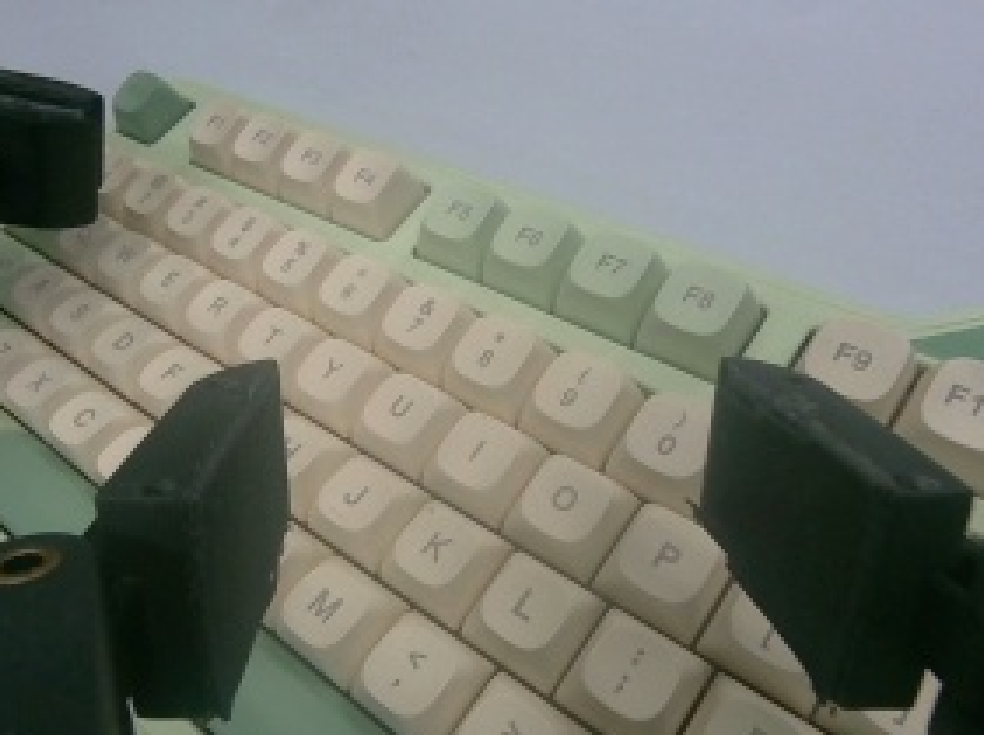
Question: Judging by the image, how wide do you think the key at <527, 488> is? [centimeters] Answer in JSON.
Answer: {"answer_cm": 1.7}

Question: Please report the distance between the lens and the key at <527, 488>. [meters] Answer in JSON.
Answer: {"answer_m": 0.133}

